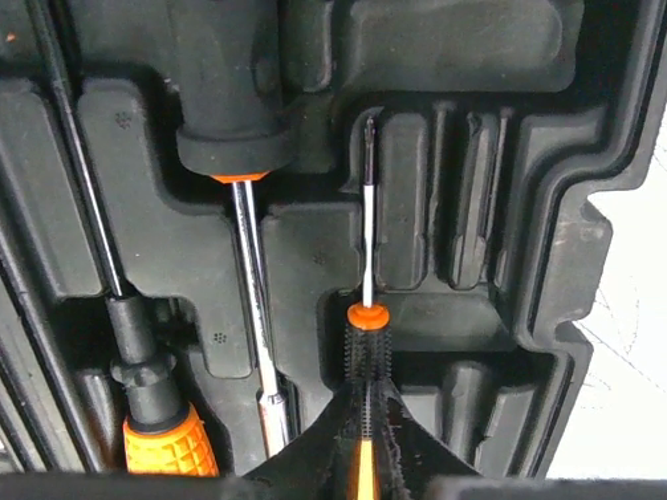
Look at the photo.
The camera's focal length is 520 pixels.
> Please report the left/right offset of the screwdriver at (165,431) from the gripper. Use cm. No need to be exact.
6 centimetres left
